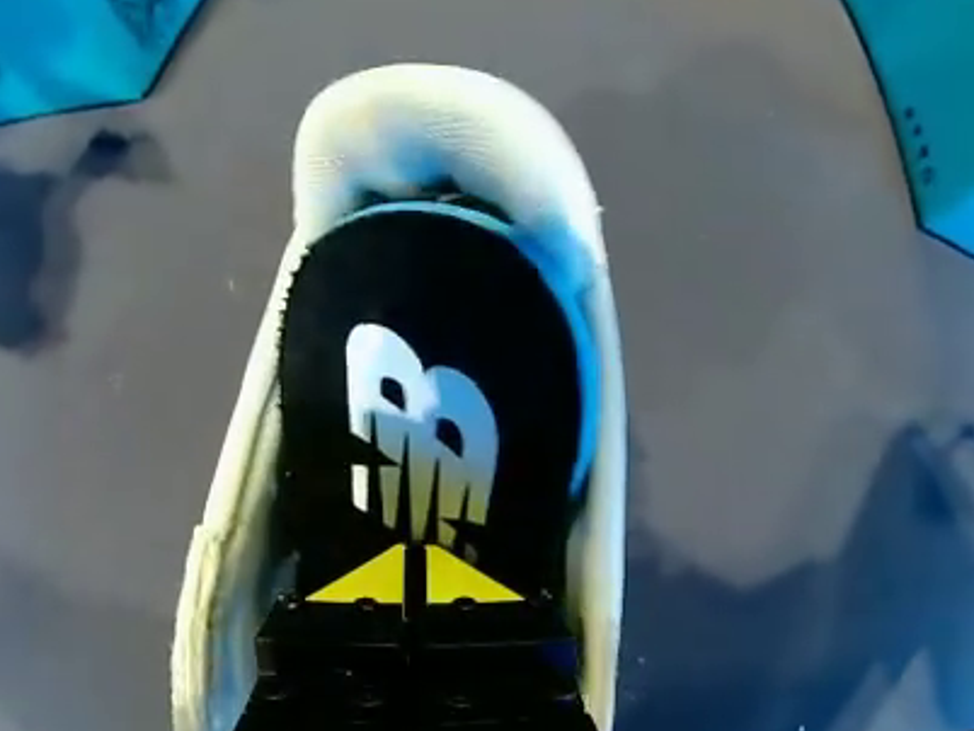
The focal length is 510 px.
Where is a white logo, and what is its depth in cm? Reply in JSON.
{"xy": [427, 419], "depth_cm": 9.0}
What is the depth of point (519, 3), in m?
0.200
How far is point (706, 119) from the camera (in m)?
0.181
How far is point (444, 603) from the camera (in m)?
0.082
